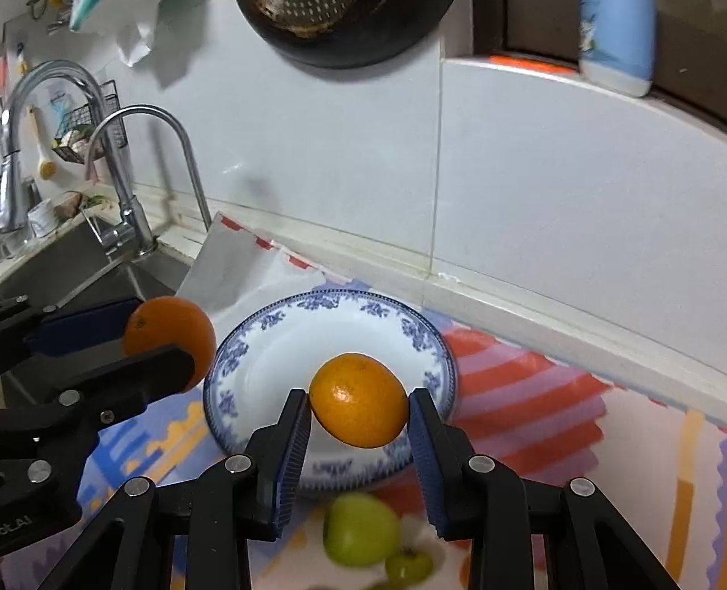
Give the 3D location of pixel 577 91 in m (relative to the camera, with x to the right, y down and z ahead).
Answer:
(0.145, -0.139, 0.173)

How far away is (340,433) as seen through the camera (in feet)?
0.348

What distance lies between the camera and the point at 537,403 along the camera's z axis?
264 millimetres

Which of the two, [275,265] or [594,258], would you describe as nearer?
[594,258]

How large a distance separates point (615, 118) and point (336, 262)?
0.313m

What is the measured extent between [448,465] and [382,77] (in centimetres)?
28.1

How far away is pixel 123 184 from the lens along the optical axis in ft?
1.479

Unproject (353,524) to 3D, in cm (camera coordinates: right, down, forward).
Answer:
(-0.5, 12.8, 16.4)

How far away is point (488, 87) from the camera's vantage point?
0.209m

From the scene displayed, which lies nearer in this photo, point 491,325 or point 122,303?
point 122,303

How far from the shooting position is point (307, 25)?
0.210m

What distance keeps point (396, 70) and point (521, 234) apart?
0.554 feet

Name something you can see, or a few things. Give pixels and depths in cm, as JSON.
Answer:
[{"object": "green apple", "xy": [360, 536], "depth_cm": 15.9}, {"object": "lighter orange", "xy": [358, 400], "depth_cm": 10.4}, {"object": "blue-patterned plate", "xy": [269, 357], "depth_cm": 31.6}]

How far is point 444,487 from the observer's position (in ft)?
0.225

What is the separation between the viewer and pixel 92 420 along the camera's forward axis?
2.81 inches

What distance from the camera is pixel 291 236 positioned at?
414 mm

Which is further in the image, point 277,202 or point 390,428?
point 277,202

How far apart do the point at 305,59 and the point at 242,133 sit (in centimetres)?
15.4
